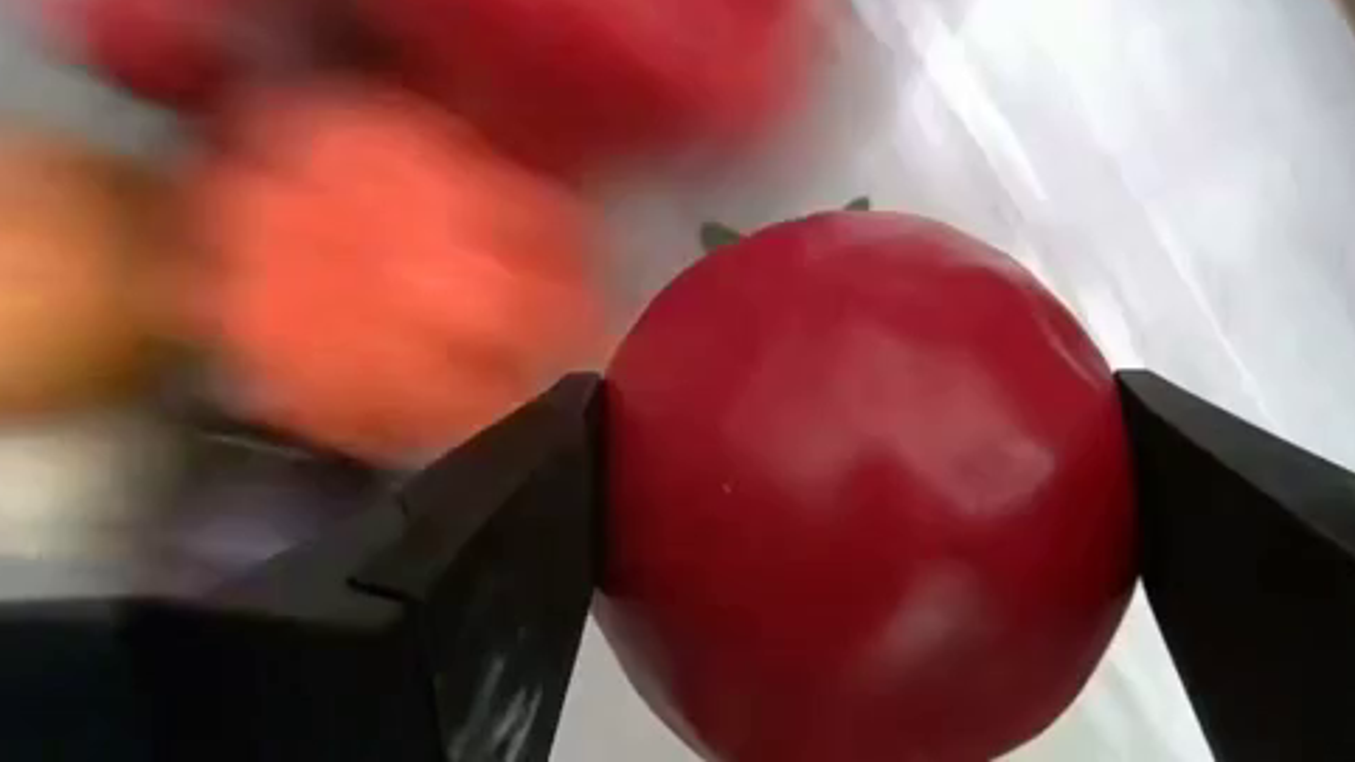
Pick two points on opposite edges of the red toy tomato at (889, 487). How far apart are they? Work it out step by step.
Actual size ≈ 5.2 cm
Edges: (608, 487), (1131, 487)
Size in the image = 1131 - 608 = 523 px
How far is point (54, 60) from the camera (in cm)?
20.7
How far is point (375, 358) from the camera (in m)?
0.157
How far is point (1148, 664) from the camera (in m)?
0.241
